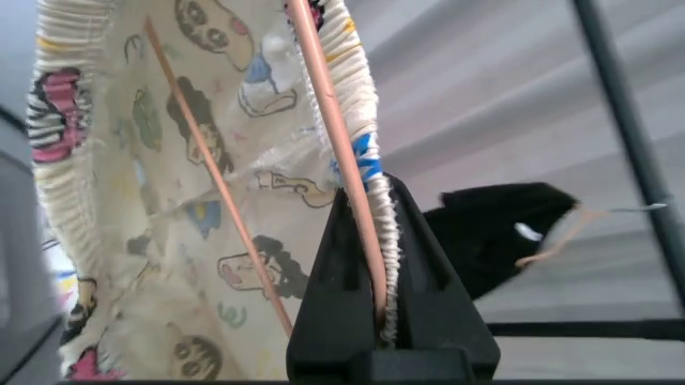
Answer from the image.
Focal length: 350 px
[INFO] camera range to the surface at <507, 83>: 107.0 centimeters.
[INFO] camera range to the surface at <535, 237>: 45.9 centimeters.
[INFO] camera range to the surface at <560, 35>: 93.7 centimeters.
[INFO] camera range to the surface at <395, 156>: 140.6 centimeters.
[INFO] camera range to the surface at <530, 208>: 52.8 centimeters.
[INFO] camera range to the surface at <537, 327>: 52.4 centimeters.
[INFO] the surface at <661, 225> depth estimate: 40.6 centimeters.
